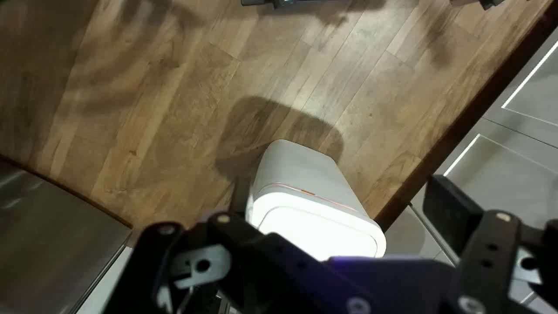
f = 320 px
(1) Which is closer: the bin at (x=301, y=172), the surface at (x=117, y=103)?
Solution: The bin at (x=301, y=172).
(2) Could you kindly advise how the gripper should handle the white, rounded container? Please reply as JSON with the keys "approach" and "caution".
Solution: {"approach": "Open the jaws, line them up with opposite sides of the container and close slowly", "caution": "Use gentle force and keep it upright, as its contents cannot be seen"}
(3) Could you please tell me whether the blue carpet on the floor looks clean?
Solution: The floor is brown wood-look planking, not blue carpet.
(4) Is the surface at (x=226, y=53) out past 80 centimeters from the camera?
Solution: Yes.
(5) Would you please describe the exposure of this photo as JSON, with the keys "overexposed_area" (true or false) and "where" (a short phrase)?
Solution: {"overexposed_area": true, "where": "the bright white face of the container near the gripper"}
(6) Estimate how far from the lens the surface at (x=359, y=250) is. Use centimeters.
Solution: About 84 centimeters.
